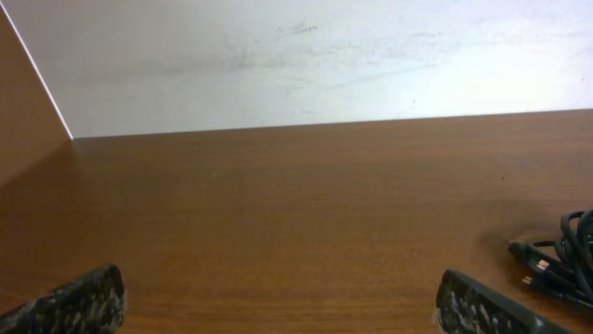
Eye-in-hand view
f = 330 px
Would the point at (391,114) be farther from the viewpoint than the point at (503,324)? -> Yes
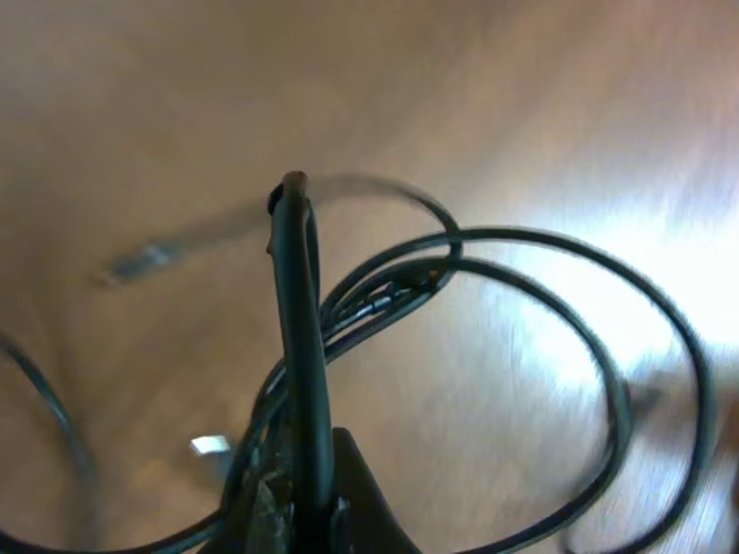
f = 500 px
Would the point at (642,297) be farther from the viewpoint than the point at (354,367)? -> Yes
